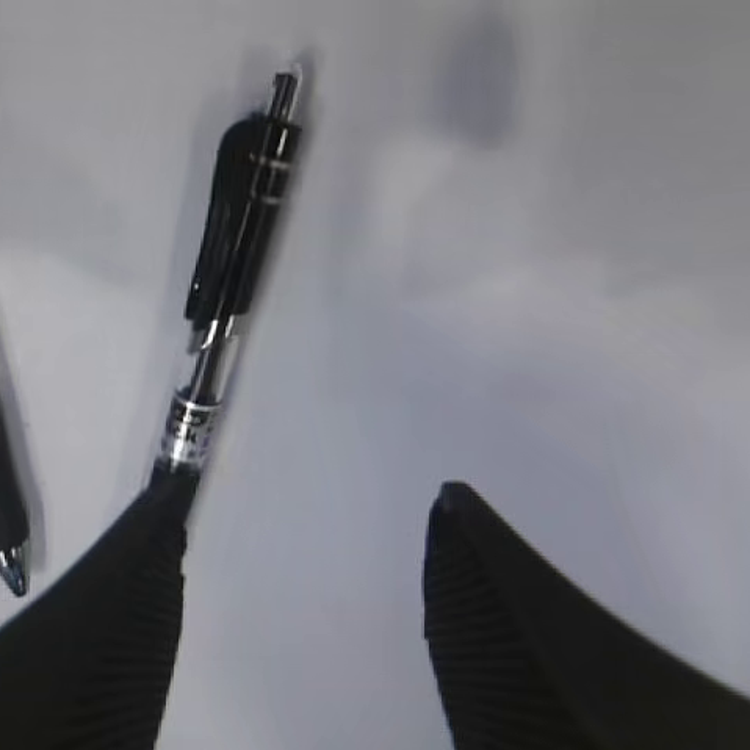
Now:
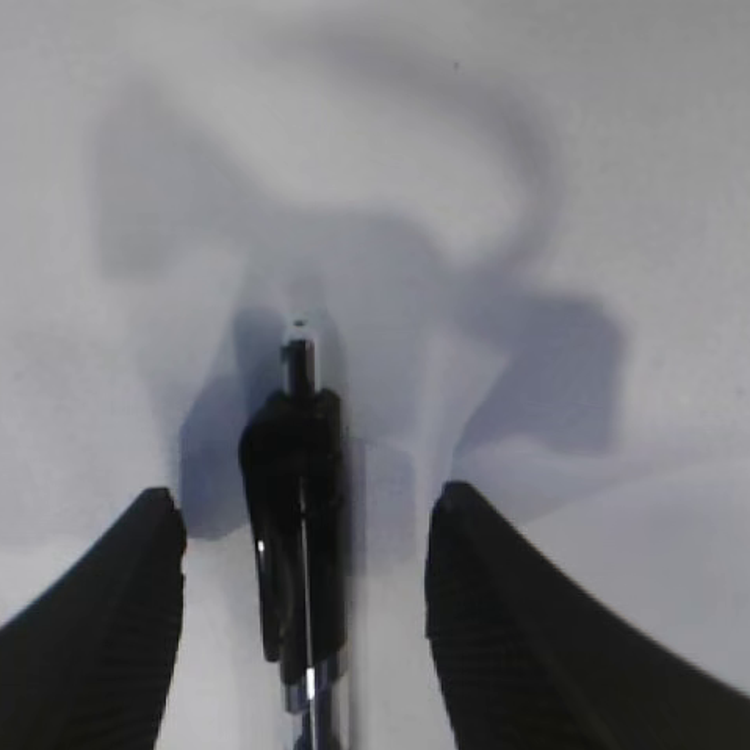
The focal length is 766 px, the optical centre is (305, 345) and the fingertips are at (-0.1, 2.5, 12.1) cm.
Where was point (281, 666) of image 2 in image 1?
[194, 321]
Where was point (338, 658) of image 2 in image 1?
[237, 320]
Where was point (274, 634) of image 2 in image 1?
[197, 298]
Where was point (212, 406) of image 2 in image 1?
[207, 107]
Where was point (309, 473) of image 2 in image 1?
[265, 167]
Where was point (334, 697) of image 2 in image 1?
[224, 351]
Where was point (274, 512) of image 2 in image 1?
[229, 192]
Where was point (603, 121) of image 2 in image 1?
out of view
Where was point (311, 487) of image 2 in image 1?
[263, 177]
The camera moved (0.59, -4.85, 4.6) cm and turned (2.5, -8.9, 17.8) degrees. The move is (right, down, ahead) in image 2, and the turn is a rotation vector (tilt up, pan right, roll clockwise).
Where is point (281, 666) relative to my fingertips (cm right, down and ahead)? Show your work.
In image 1: (194, 321)
Lens distortion: small
Corrected for the turn = (194, 321) rotated by (-2.5, 8.9, -17.8) degrees = (315, 371)
Disparity in y = 371 - 666 = -295 px
Pixels from centre = 371 - 345 = 26 px
Depth = (focal length * move down - pixels from centre * move ahead) / disparity = (766 * (-4.85) - 26 * 4.6) / (-295) = (-3715.1 - 119.6) / (-295) = -3834.7 / (-295) = 13.0 cm
Right of the camera = (x - centre x) * depth / focal length = (281 - 305) * 13.0 / 766 = -0.4 cm
Down from the camera = (y - centre y) * depth / focal length = (666 - 345) * 13.0 / 766 = 5.4 cm
Offset = (right, down, depth) - fingertips = (-0.4, 5.4, 13.0) - (-0.1, 2.5, 12.1) = (-0.3, 2.9, 0.9) cm
If I closed now, would that point be between the fingertips? no
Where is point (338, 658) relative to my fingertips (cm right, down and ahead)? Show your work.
In image 1: (237, 320)
Lens distortion: small
Corrected for the turn = (237, 320) rotated by (-2.5, 8.9, -17.8) degrees = (355, 357)
Disparity in y = 357 - 658 = -301 px
Pixels from centre = 357 - 345 = 12 px
Depth = (focal length * move down - pixels from centre * move ahead) / disparity = (766 * (-4.85) - 12 * 4.6) / (-301) = (-3715.1 - 55.2) / (-301) = -3770.3 / (-301) = 12.5 cm
Right of the camera = (x - centre x) * depth / focal length = (338 - 305) * 12.5 / 766 = 0.5 cm
Down from the camera = (y - centre y) * depth / focal length = (658 - 345) * 12.5 / 766 = 5.1 cm
Offset = (right, down, depth) - fingertips = (0.5, 5.1, 12.5) - (-0.1, 2.5, 12.1) = (0.6, 2.6, 0.4) cm
If I closed now, would that point be between the fingertips? no
